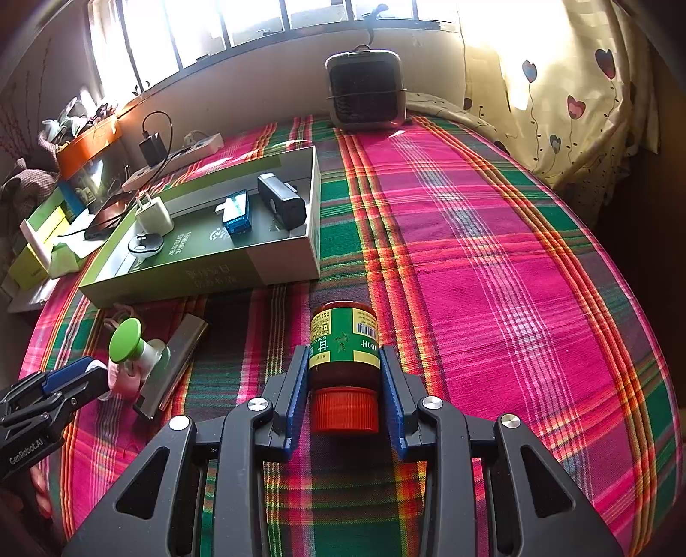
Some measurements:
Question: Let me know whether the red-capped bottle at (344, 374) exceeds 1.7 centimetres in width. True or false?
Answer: True.

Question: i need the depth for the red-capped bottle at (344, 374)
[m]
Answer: From the lens, the red-capped bottle at (344, 374) is about 0.097 metres away.

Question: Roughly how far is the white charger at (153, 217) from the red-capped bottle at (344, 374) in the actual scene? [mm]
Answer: The vector from the white charger at (153, 217) to the red-capped bottle at (344, 374) has a length of 263 millimetres.

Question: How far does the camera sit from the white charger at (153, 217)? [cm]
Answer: The distance between the lens and the white charger at (153, 217) is 22.5 centimetres.

